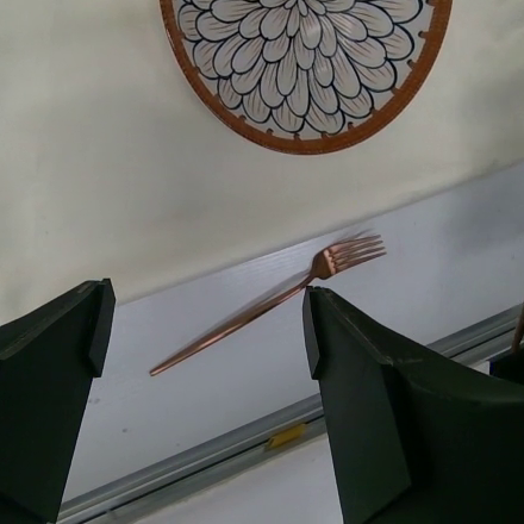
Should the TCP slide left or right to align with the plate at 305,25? For the plate at 305,25, it's right.
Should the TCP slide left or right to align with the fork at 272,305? For the fork at 272,305, it's right.
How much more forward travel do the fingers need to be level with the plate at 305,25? 236 mm from the fingertips.
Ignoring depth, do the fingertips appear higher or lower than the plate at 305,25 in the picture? In the picture, the fingertips appear lower than the plate at 305,25.
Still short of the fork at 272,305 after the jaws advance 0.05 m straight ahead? Yes.
